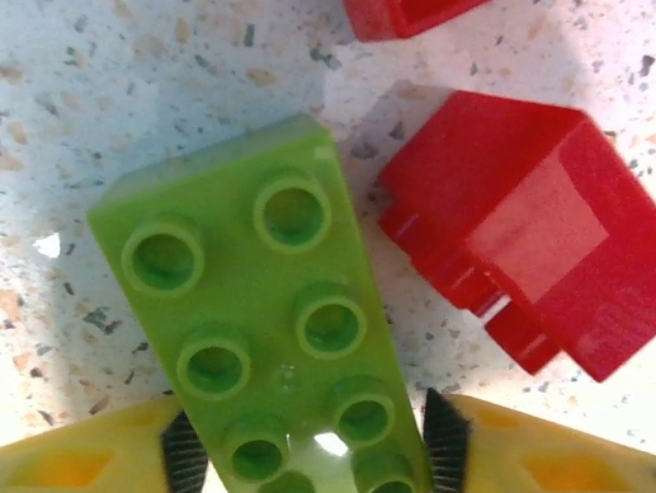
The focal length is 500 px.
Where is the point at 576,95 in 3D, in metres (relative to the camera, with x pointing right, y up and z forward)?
(0.042, 0.025, 0.084)

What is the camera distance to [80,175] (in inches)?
2.89

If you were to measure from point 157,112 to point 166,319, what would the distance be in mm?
31

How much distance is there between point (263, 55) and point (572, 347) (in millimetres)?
58

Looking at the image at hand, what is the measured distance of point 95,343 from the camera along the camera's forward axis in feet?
0.274

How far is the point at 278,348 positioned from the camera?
2.79 inches

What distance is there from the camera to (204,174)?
62 mm

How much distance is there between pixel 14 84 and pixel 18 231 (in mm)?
22

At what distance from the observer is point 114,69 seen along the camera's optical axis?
0.069 m

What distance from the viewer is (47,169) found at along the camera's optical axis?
72 mm

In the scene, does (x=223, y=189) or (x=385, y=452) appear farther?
(x=385, y=452)

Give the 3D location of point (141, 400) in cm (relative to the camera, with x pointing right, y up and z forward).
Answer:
(-3.4, -2.8, 8.9)

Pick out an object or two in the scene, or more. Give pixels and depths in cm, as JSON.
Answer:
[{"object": "lime green lego", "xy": [260, 325], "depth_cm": 6.9}]

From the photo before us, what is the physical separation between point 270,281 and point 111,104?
3.5cm

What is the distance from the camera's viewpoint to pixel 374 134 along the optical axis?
3.13 inches

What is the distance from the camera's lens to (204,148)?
7.5 centimetres
